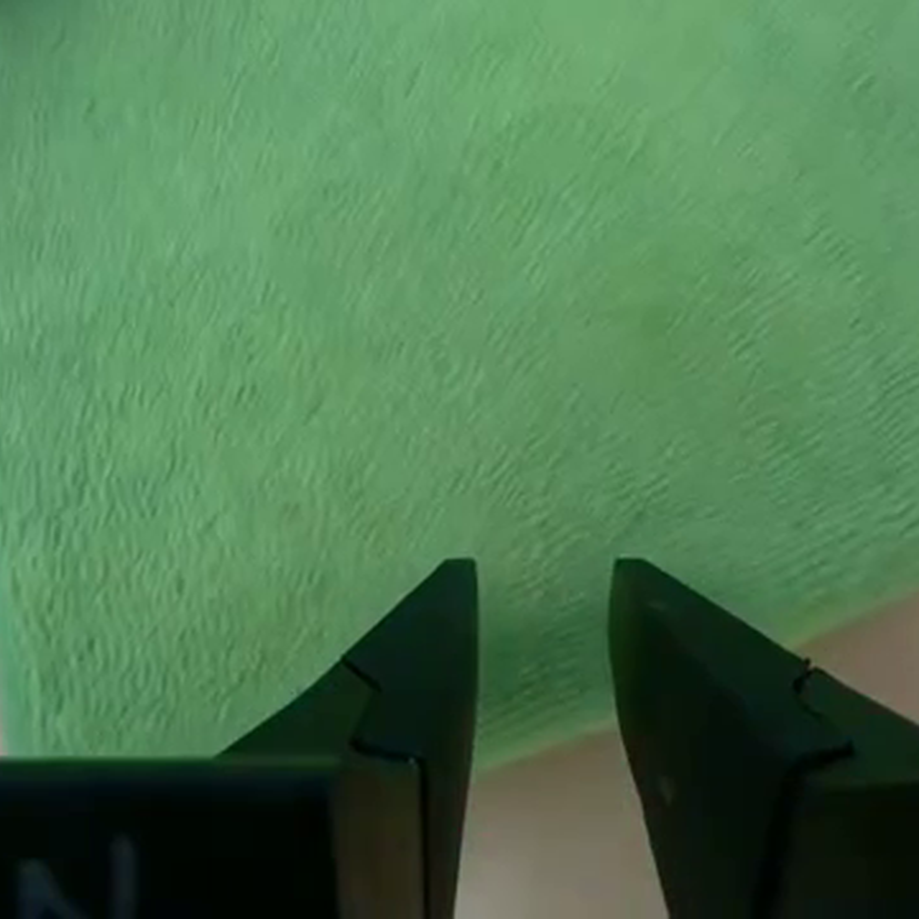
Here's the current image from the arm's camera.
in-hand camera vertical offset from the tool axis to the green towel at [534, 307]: 0.035 m up
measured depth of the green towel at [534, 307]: 0.128 m
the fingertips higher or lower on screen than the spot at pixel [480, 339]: lower
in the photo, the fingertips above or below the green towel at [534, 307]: below
